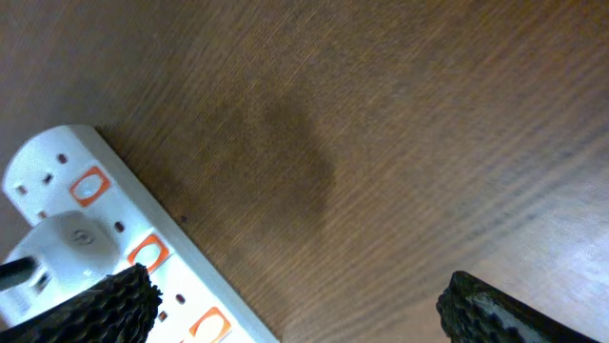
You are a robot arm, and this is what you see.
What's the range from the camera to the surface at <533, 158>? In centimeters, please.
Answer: Approximately 15.0 cm.
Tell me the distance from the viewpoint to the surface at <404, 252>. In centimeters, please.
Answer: It's roughly 17.0 cm from the lens.
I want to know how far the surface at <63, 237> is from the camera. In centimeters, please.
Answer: I'd estimate 16.2 cm.
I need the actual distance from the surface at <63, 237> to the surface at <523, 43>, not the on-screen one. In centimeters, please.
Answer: The distance is about 25.2 cm.
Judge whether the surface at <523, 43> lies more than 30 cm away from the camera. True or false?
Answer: False
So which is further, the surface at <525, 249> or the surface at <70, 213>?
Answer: That would be the surface at <70, 213>.
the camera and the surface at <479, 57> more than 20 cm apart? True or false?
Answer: False
